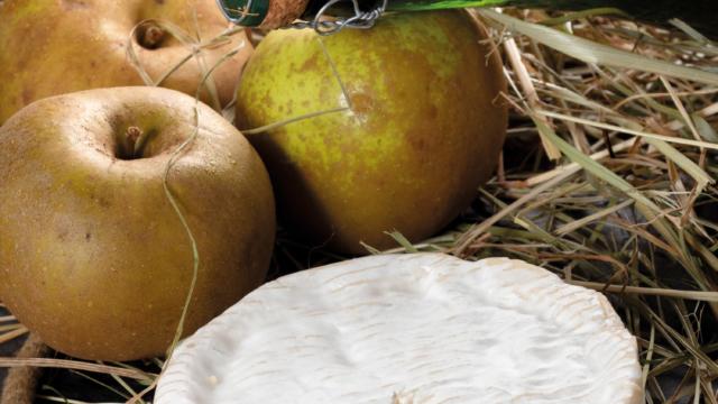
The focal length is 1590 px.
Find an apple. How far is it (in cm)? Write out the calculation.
Location: (378, 128)
Opposite edges: (259, 153), (504, 88)
Size in pixels = sqrt((504 - 259)^2 + (153 - 88)^2) = 253 px
Physical size: about 6.9 cm
Distance = focal length * physical size / size in pixels = 1590 * 6.9 / 253 = 43.4 cm
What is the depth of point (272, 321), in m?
0.351
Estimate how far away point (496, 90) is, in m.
0.445
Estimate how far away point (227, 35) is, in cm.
47.4
